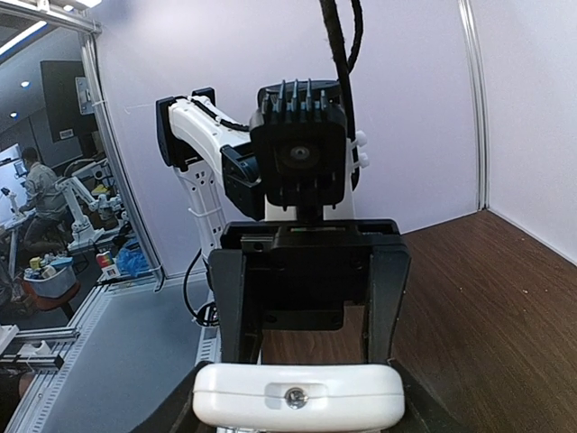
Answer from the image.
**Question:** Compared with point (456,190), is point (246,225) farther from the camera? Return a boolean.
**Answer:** False

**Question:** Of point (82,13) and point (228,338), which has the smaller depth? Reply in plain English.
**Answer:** When point (82,13) and point (228,338) are compared by distance to the camera, the closer is point (228,338).

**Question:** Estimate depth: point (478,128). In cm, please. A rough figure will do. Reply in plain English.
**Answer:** The z-distance from the camera to point (478,128) is 78 cm.

